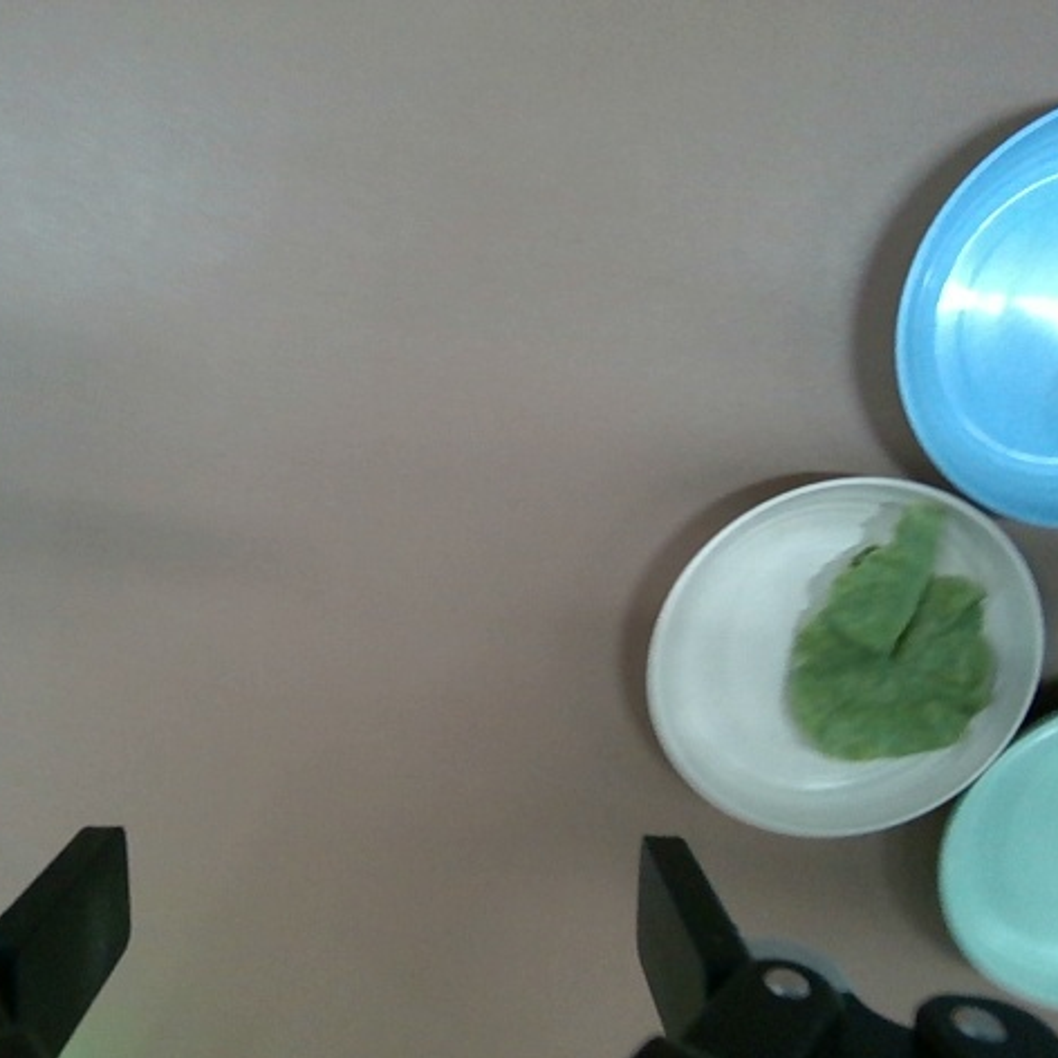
Find the lettuce. Give the pixel, then the depth in cm.
Answer:
893,662, 45 centimetres
